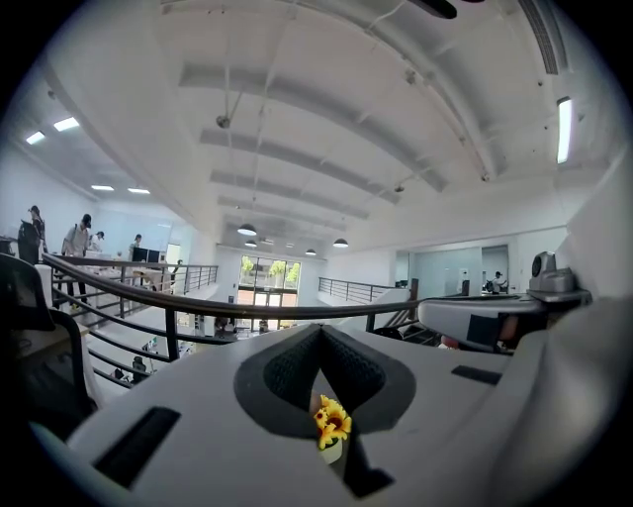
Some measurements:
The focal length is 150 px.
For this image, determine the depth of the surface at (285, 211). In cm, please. 577.7 centimeters from the camera.
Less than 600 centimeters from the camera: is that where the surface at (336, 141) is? yes
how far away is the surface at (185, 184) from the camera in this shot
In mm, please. Roughly 2623 millimeters.
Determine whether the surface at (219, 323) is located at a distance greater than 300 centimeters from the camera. yes
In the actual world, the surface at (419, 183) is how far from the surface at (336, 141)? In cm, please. roughly 251.8 centimeters
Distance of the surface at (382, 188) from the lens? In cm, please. About 427.7 centimeters.
